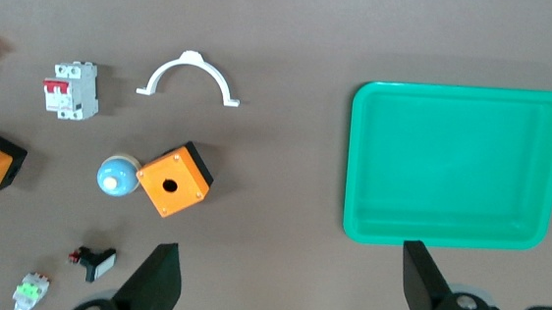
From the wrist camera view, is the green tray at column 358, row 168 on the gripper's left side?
No.
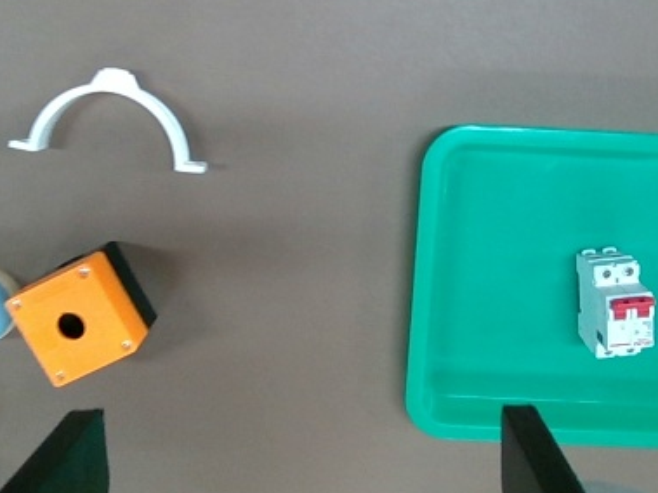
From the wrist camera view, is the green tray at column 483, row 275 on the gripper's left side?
No.
